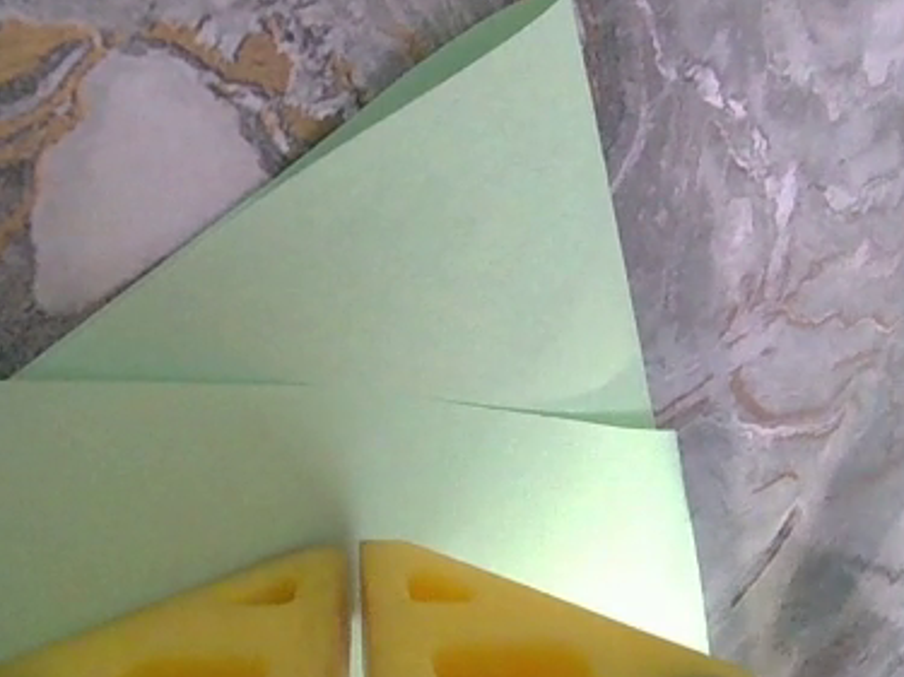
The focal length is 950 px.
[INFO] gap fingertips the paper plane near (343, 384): 2.4 centimetres
